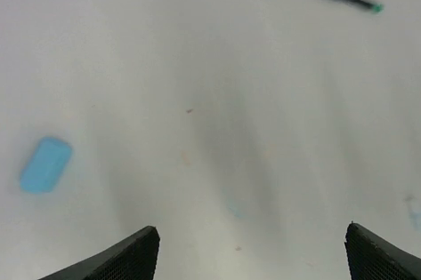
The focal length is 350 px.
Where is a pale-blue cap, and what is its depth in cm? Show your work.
Position in the image: (45, 165)
Endpoints: (31, 193), (58, 139)
Size in pixels = √((58 - 31)² + (193 - 139)²) = 60 px
Physical size ≈ 4.5 cm
Distance = focal length × physical size / size in pixels = 350 × 4.5 / 60 = 26.2 cm
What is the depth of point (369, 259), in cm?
12.1
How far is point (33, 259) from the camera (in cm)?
26.7
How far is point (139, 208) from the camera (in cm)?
29.8
